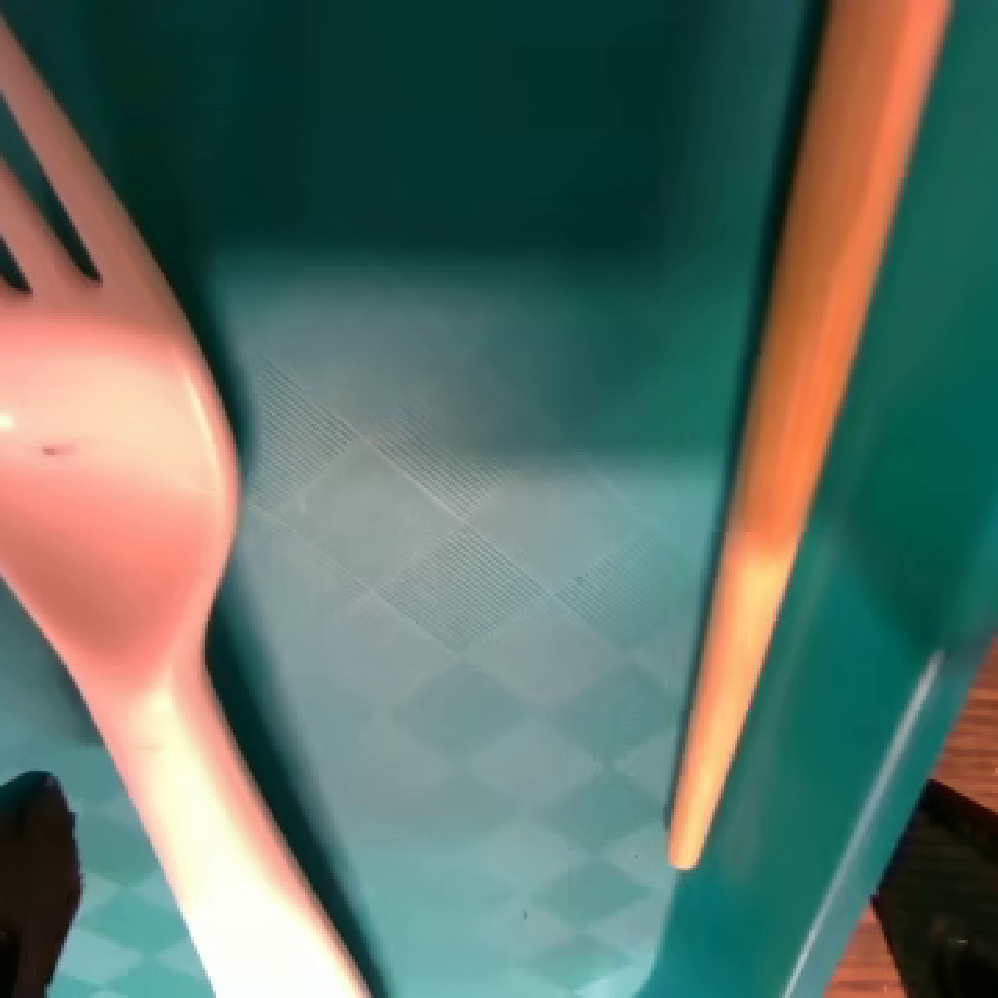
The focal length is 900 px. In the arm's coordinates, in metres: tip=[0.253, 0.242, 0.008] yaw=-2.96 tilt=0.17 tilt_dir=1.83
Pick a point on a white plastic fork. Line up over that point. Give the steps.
White plastic fork: pixel (48, 375)
Spot straight below the gripper: (471, 740)
Error right in the picture ≈ -0.033 m
Error up in the picture ≈ 0.051 m
Picture right, in the arm's axes = (cos(yaw), sin(yaw)) = (cos(-2.96), sin(-2.96)) = (-0.984, -0.181)
Picture up, in the arm's axes = (-sin(yaw), cos(yaw)) = (0.181, -0.984)
Move = error right × picture right + error up × picture up = -0.033 × (-0.984, -0.181) + 0.051 × (0.181, -0.984) = (0.042, -0.044) m
New position = tip + move = (0.253, 0.242) + (0.042, -0.044) = (0.295, 0.198) m
Distance to move = √(0.042² + (-0.044)²) = 0.061 m
Lined up before moving (within 0.02 m)? 0.061 ≥ 0.02, so no
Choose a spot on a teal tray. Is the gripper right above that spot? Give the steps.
Teal tray: pixel (447, 189)
Spot straight below the gripper: (471, 740)
Error right in the picture ≈ -0.002 m
Error up in the picture ≈ 0.063 m
Picture right, in the arm's axes = (cos(yaw), sin(yaw)) = (cos(-2.96), sin(-2.96)) = (-0.984, -0.181)
Picture up, in the arm's axes = (-sin(yaw), cos(yaw)) = (0.181, -0.984)
Move = error right × picture right + error up × picture up = -0.002 × (-0.984, -0.181) + 0.063 × (0.181, -0.984) = (0.013, -0.062) m
New position = tip + move = (0.253, 0.242) + (0.013, -0.062) = (0.266, 0.180) m
Distance to move = √(0.013² + (-0.062)²) = 0.063 m
Lined up (within 0.02 m)? 0.063 ≥ 0.02, so no
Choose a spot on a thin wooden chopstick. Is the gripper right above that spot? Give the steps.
Thin wooden chopstick: pixel (860, 79)
Spot straight below the gripper: (471, 740)
Error right in the picture ≈ 0.027 m
Error up in the picture ≈ 0.071 m
Picture right, in the arm's axes = (cos(yaw), sin(yaw)) = (cos(-2.96), sin(-2.96)) = (-0.984, -0.181)
Picture up, in the arm's axes = (-sin(yaw), cos(yaw)) = (0.181, -0.984)
Move = error right × picture right + error up × picture up = 0.027 × (-0.984, -0.181) + 0.071 × (0.181, -0.984) = (-0.014, -0.075) m
New position = tip + move = (0.253, 0.242) + (-0.014, -0.075) = (0.239, 0.167) m
Distance to move = √((-0.014)² + (-0.075)²) = 0.076 m
Lined up (within 0.02 m)? 0.076 ≥ 0.02, so no
